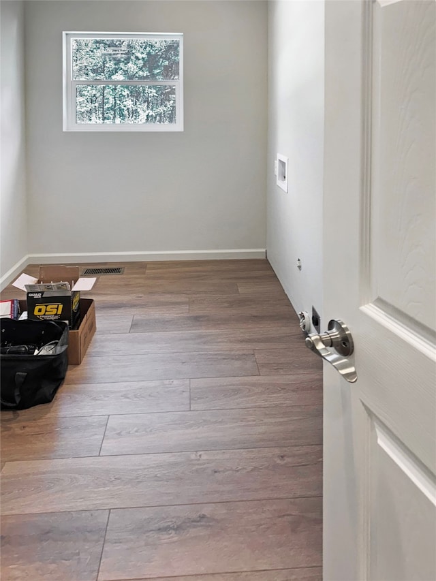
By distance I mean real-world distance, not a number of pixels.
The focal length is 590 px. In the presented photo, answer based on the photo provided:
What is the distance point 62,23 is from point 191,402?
368 cm

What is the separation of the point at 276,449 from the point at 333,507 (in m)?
1.10

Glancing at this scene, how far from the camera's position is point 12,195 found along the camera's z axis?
4570mm

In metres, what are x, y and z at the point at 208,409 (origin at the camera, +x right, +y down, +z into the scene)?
(-0.04, 0.50, 2.44)

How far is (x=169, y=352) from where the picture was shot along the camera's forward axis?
3086mm

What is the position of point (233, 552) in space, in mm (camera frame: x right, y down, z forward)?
(42, 714, 1598)

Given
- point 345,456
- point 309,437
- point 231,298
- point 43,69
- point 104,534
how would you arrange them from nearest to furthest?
1. point 345,456
2. point 104,534
3. point 309,437
4. point 231,298
5. point 43,69

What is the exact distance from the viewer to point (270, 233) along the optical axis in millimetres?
4930

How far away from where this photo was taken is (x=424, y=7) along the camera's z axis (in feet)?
2.06

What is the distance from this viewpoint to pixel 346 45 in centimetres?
82

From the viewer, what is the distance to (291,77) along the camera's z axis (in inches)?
148

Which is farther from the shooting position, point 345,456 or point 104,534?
point 104,534

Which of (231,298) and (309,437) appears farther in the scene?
(231,298)

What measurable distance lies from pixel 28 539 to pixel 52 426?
2.28 ft

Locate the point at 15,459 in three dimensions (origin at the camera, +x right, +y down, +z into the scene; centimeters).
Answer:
(-72, 60, 208)

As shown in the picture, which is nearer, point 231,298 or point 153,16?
point 231,298

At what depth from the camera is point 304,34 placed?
3279mm

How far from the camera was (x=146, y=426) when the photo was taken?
7.55 ft

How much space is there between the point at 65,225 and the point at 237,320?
2214 millimetres

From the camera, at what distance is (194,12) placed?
483 centimetres

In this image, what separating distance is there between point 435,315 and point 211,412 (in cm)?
185

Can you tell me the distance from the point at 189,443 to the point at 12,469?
0.62 m

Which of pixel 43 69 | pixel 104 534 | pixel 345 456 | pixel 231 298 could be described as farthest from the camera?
pixel 43 69
